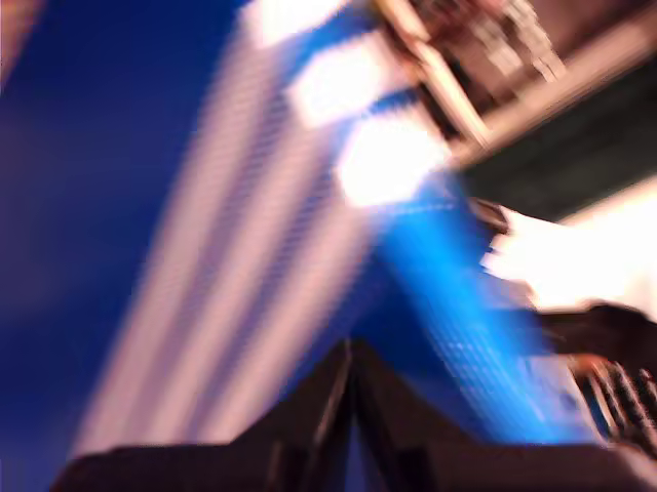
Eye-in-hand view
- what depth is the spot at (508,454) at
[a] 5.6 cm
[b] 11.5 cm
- a
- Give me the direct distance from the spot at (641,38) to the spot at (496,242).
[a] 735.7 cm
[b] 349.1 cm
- b
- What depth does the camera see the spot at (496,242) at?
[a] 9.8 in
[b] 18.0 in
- b
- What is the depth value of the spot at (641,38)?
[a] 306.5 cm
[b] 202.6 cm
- a
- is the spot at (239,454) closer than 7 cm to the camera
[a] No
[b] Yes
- b
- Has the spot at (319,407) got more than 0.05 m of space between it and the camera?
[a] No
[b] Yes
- b
